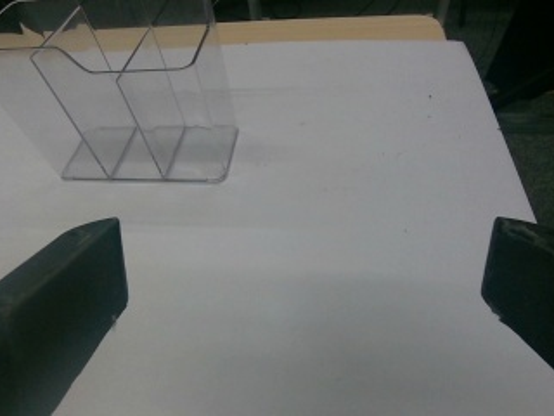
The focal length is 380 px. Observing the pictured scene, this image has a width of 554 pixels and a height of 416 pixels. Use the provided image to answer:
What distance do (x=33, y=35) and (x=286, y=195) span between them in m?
0.191

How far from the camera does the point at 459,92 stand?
0.294 m

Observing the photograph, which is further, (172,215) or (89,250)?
(172,215)

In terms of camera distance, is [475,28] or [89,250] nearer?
[89,250]

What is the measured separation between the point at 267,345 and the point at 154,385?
5.7 cm

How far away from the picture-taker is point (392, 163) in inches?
9.91

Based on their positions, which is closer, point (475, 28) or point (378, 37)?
point (378, 37)

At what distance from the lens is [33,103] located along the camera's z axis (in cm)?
21.5

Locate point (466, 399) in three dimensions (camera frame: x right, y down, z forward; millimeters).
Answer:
(82, 82, 163)

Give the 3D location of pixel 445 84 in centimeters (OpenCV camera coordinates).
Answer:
(13.4, -9.8, 30.1)

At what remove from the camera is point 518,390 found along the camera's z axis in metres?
0.163

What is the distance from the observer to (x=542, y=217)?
3.148 feet

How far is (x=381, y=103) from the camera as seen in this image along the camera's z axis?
11.52 inches

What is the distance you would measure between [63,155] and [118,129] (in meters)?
0.058

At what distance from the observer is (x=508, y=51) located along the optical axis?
3.614 feet

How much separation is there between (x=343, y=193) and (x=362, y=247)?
4.1cm

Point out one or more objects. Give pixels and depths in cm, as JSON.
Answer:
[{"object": "organizer", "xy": [106, 96], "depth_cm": 20.4}]

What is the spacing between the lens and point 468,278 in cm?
19.7
